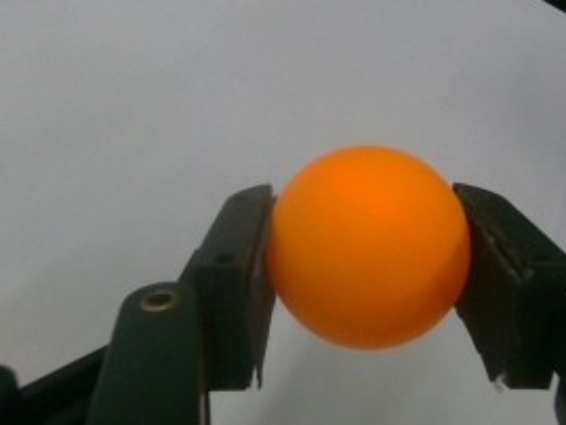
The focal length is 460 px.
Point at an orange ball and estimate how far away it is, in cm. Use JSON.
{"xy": [369, 243], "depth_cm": 6.7}
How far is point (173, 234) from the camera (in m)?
0.184
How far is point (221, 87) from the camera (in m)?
0.236
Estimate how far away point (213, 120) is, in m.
0.222
